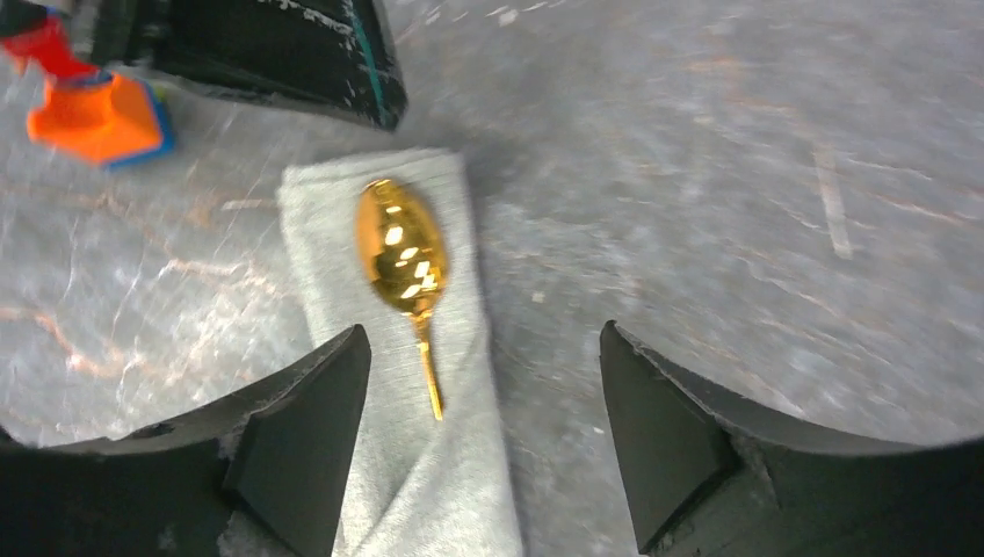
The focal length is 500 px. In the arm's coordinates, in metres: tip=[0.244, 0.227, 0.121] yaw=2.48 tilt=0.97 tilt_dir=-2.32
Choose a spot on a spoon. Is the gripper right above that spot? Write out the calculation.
Spoon: at (398, 232)
Going straight down, the gripper lands at: (463, 330)
Error right in the image: about -0.031 m
Error up in the image: about 0.045 m
Image right, in the arm's axes = (cos(yaw), sin(yaw)) = (cos(2.48), sin(2.48)) = (-0.789, 0.614)
Image up, in the arm's axes = (-sin(yaw), cos(yaw)) = (-0.614, -0.789)
Move = error right * image right + error up * image up = -0.031 * (-0.789, 0.614) + 0.045 * (-0.614, -0.789) = (-0.003, -0.055) m
New position = tip + move = (0.244, 0.227) + (-0.003, -0.055) = (0.241, 0.172) m
Length of the move = sqrt((-0.003)^2 + (-0.055)^2) = 0.055 m
Lined up (within 0.02 m)? 0.055 >= 0.02, so no
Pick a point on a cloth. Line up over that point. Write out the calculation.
Cloth: at (428, 505)
Going straight down, the gripper lands at: (463, 330)
Error right in the image: about -0.017 m
Error up in the image: about -0.081 m
Image right, in the arm's axes = (cos(yaw), sin(yaw)) = (cos(2.48), sin(2.48)) = (-0.789, 0.614)
Image up, in the arm's axes = (-sin(yaw), cos(yaw)) = (-0.614, -0.789)
Move = error right * image right + error up * image up = -0.017 * (-0.789, 0.614) + (-0.081) * (-0.614, -0.789) = (0.063, 0.053) m
New position = tip + move = (0.244, 0.227) + (0.063, 0.053) = (0.307, 0.280) m
Length of the move = sqrt(0.063^2 + 0.053^2) = 0.082 m
Lined up to begin with (within 0.02 m)? 0.082 >= 0.02, so no
